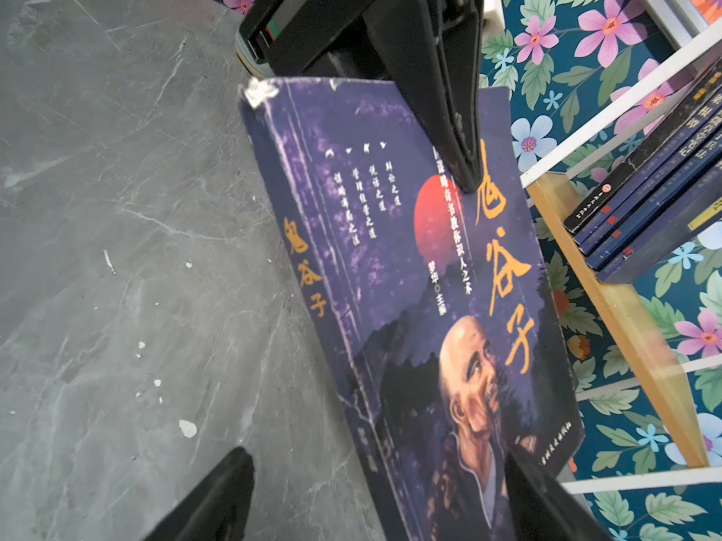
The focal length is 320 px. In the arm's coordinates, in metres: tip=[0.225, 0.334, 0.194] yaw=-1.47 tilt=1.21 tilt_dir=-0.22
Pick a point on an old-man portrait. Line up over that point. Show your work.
Old-man portrait: at (468, 383)
Going straight down, the gripper lands at: (368, 461)
Offset right in the picture ~ 0.046 m
Offset up in the picture ~ 0.030 m
Picture right, in the arm's axes = (cos(yaw), sin(yaw)) = (cos(-1.47), sin(-1.47)) = (0.101, -0.995)
Picture up, in the arm's axes = (-sin(yaw), cos(yaw)) = (0.995, 0.101)
Move = offset right * picture right + offset up * picture up = 0.046 * (0.101, -0.995) + 0.030 * (0.995, 0.101) = (0.034, -0.043) m
Goal = tip + move = (0.225, 0.334) + (0.034, -0.043) = (0.259, 0.291) m
Length of the move = sqrt(0.034**2 + (-0.043)**2) = 0.055 m
Lined up already (within 0.02 m)? 0.055 >= 0.02, so no
